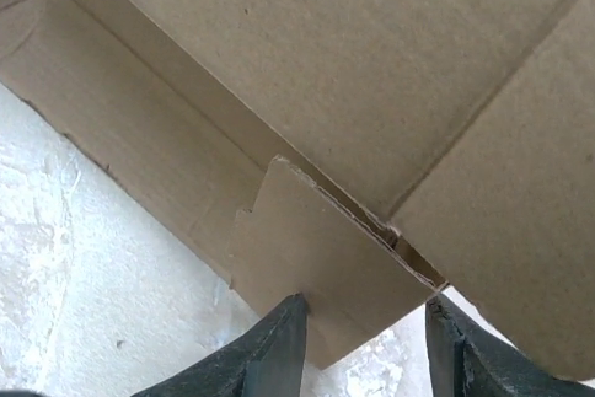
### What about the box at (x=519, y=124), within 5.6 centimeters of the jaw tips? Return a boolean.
false

